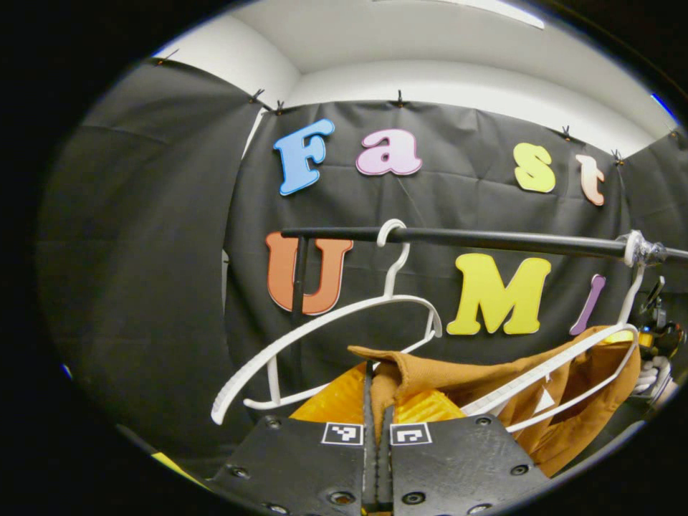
How far is the rust-brown cloth garment located at (488, 383) from me, looking through this camera? Answer in a sentence.

Its depth is about 116 mm.

Is it the case that the surface at (226, 376) lies farther from the camera than the surface at (542, 342)?

yes

How far do you reckon the rust-brown cloth garment located at (488, 383) is from the surface at (542, 342)? Tell me briefly.

Straight line: 668 mm.

How far away does the surface at (262, 275) sit from the point where this was shot? Tell me briefly.

Maybe 720 mm.

What's the distance from my viewpoint to the surface at (568, 283)? Answer in a sentence.

It's about 465 mm away.

